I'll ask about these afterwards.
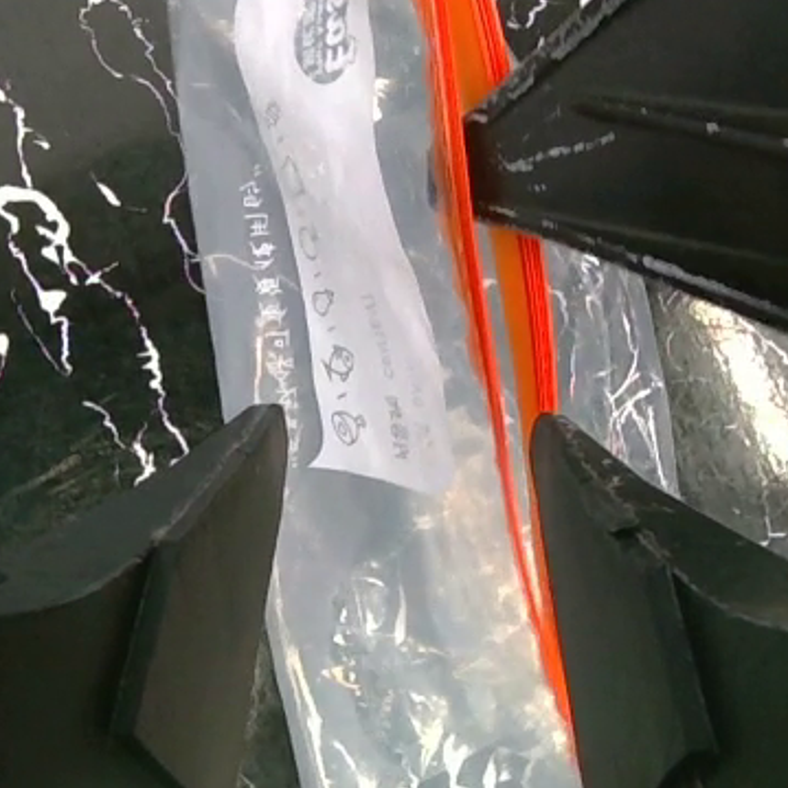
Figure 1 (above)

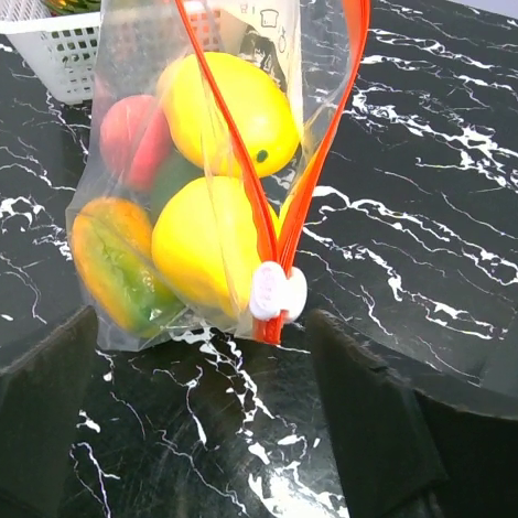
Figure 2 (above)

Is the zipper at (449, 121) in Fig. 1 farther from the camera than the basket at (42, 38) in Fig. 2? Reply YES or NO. NO.
